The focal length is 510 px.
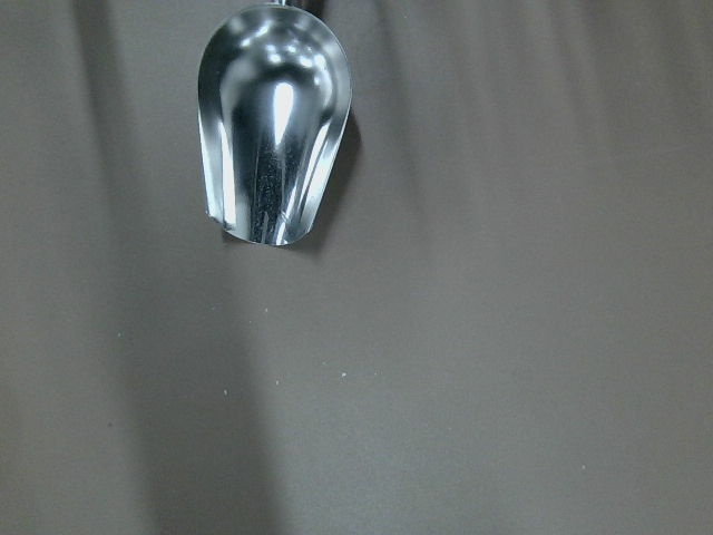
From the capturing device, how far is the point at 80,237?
0.352 m

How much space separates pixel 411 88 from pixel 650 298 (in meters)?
0.222

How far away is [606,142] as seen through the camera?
14.23 inches

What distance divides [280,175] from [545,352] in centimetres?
21.7

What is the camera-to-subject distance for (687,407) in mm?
359

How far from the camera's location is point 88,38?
35.5cm

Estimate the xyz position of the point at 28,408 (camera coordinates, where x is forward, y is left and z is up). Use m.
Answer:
(0.348, 0.223, -0.097)

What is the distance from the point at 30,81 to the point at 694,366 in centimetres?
50.2

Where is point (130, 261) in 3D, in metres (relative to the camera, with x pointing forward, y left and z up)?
(0.352, 0.155, 0.003)

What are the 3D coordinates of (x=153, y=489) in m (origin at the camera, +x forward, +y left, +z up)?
(0.348, 0.139, -0.152)

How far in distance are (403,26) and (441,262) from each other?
167mm

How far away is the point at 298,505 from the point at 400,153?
251mm

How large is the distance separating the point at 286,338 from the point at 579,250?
21.2 centimetres

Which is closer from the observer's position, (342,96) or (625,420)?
(342,96)

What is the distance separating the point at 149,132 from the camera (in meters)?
0.355

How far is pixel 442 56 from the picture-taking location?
1.182ft

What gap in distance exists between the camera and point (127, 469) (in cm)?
34.8

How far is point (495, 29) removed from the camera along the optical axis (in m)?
0.361

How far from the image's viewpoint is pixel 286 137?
33.0cm

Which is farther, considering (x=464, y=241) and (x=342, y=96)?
(x=464, y=241)
